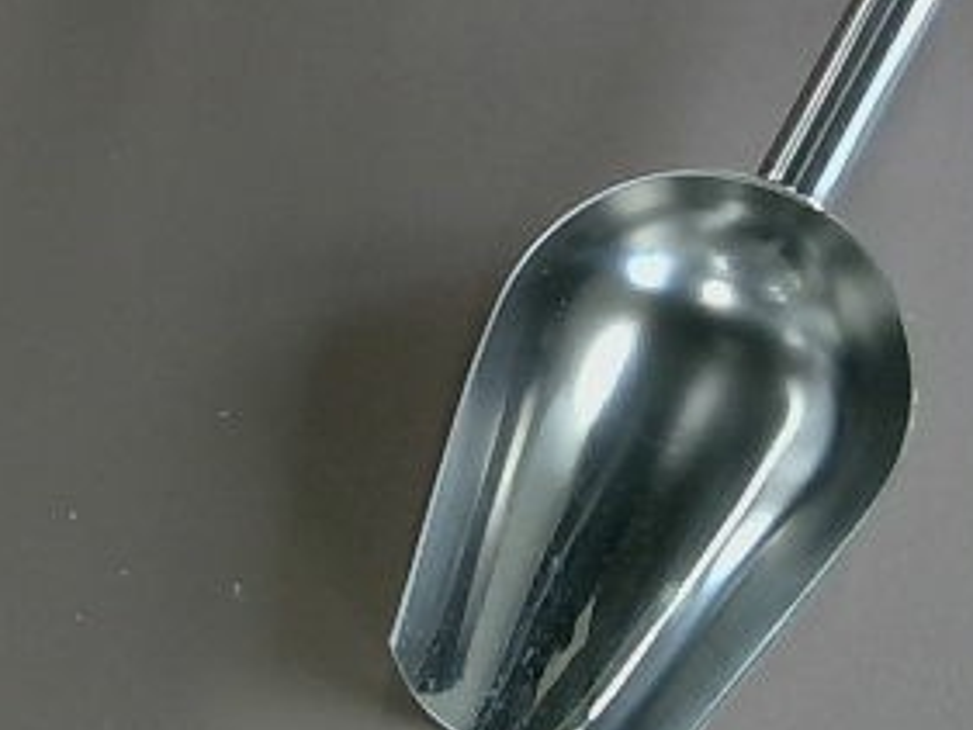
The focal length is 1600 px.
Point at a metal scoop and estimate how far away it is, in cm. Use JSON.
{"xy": [683, 413], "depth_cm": 37.7}
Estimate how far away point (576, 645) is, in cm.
37.3
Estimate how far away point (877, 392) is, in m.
0.361
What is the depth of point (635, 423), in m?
0.377
